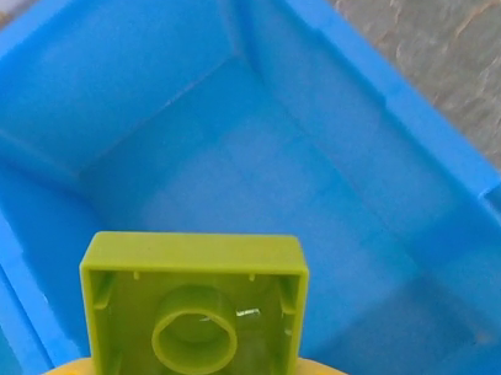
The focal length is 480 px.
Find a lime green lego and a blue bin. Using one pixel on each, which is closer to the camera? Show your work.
Lime green lego: pixel (196, 315), depth ≈ 7.6 cm
Blue bin: pixel (182, 90), depth ≈ 29.1 cm
Depths: 7.6 < 29.1
Answer: lime green lego
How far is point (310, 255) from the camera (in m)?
0.26
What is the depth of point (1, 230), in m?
0.18
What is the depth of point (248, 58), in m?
0.28
